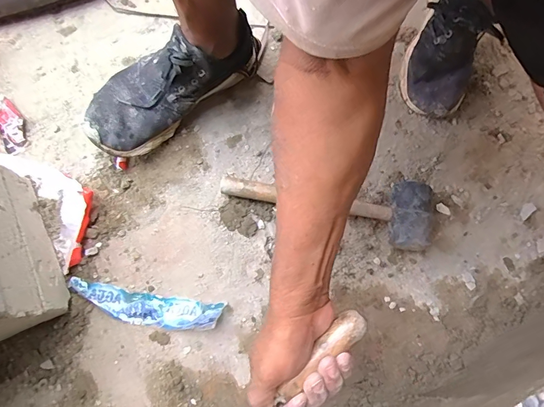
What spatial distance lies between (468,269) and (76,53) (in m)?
0.681

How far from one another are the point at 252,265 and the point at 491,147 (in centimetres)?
42.9

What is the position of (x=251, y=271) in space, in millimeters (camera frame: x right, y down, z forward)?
(-29, 95, 529)

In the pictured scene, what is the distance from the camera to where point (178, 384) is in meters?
0.477

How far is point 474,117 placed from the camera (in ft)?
2.038

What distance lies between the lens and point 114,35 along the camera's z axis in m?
0.610

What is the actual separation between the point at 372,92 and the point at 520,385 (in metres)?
0.301

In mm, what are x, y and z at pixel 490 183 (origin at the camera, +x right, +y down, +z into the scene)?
(341, -32, 591)

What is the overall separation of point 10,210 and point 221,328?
29.2 centimetres

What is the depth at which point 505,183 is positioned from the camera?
59.2 centimetres

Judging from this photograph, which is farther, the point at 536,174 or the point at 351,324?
the point at 536,174

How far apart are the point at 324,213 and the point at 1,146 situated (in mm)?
483

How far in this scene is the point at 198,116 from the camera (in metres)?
0.576

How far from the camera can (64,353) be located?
0.475 metres

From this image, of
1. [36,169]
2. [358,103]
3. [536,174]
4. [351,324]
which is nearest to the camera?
[358,103]

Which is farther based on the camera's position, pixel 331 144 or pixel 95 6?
pixel 95 6

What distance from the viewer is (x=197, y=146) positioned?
0.565m

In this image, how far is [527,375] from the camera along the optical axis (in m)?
0.360

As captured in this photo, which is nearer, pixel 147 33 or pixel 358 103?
pixel 358 103

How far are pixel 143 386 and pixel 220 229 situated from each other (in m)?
0.222

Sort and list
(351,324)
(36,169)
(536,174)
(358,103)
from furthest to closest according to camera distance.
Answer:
(536,174) → (36,169) → (351,324) → (358,103)

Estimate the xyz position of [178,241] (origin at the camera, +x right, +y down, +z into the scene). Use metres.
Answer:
(-0.131, 0.054, 0.532)

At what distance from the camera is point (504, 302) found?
53.4cm
